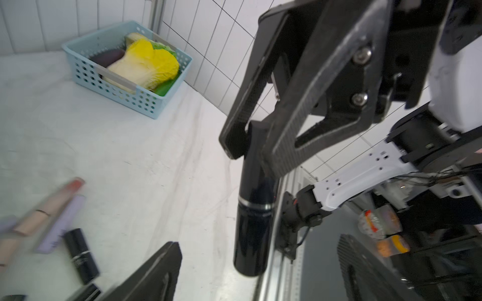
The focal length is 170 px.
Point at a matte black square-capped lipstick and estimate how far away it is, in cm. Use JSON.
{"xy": [82, 259], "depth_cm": 23.9}
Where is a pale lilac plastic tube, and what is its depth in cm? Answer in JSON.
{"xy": [61, 227], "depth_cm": 24.9}
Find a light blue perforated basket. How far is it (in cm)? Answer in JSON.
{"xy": [108, 39], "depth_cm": 46.0}
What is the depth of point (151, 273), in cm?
7.2
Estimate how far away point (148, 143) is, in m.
0.42
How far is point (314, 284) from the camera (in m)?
0.46
